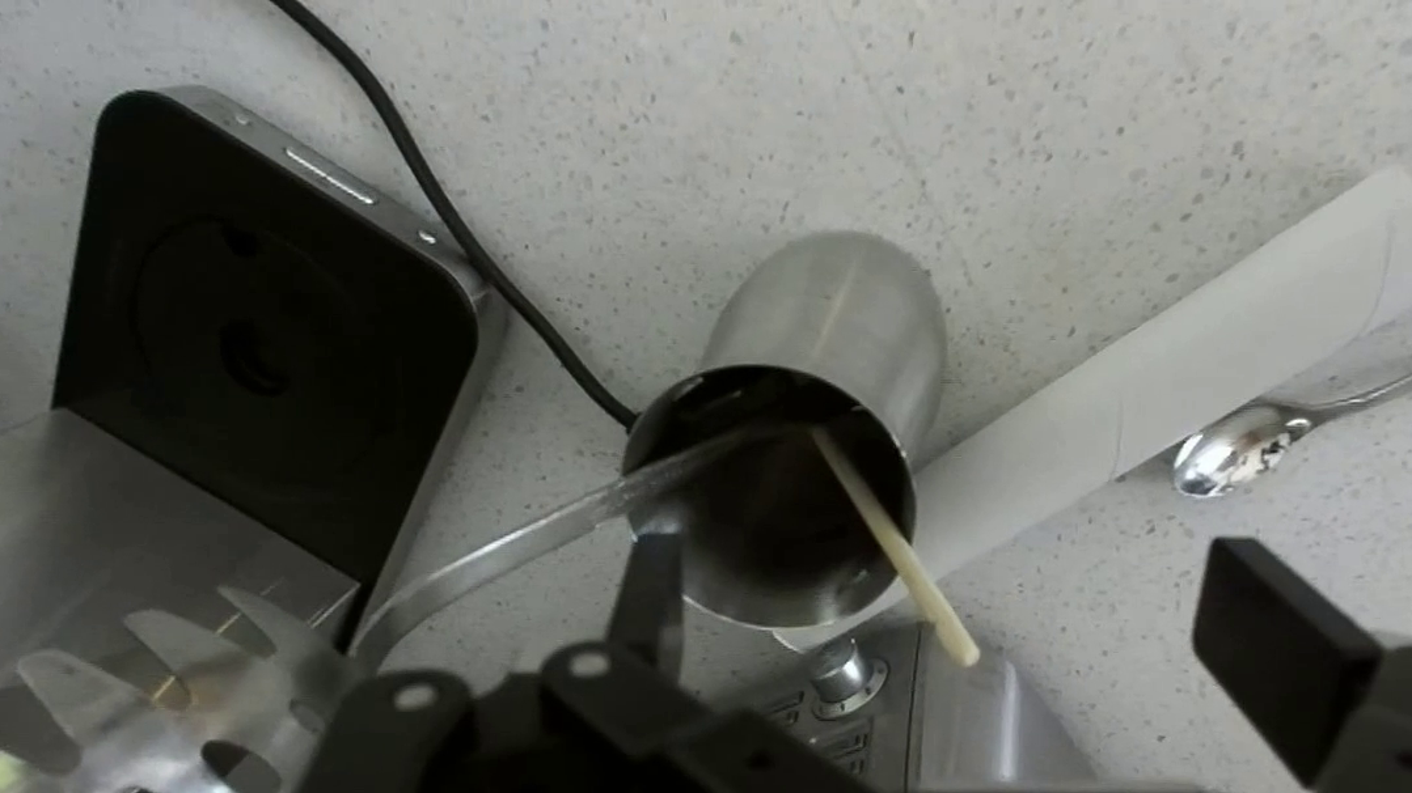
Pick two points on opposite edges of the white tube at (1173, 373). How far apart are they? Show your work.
True span ≈ 4.2 cm
Edge pixels: (1144, 323), (1203, 424)
Apparent span = √((1203 - 1144)² + (424 - 323)²) = 117 px
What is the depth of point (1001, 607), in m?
0.441
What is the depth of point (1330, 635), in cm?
12.6
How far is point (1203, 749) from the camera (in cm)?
45.2
